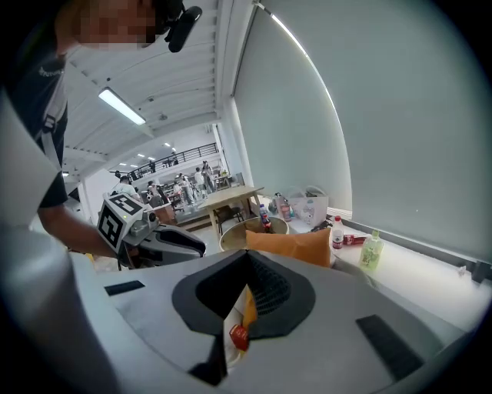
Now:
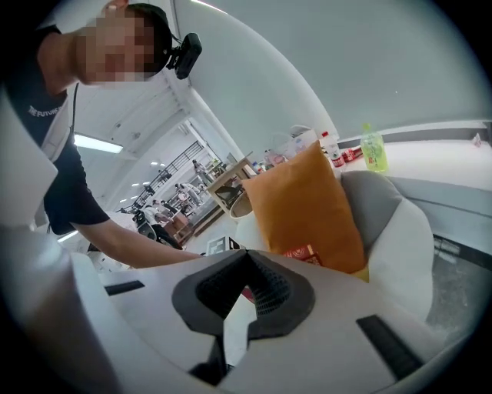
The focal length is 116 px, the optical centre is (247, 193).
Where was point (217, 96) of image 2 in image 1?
[253, 119]
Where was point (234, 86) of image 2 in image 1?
[274, 121]
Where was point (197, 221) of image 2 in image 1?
[183, 221]
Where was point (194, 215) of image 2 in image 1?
[181, 212]
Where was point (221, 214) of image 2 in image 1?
[207, 225]
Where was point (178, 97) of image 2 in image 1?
[217, 100]
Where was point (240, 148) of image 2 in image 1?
[252, 175]
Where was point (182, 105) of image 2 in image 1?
[217, 108]
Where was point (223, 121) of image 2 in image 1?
[248, 142]
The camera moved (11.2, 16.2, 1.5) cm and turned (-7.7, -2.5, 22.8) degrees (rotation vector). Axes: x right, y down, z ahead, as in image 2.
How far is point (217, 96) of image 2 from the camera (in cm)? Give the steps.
Match in image 1: (253, 119)
Lens distortion: too large to triangulate
Depth ≈ 135.8 cm
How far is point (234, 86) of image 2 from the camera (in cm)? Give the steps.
Match in image 1: (274, 121)
Lens distortion: too large to triangulate
Depth ≈ 97.6 cm
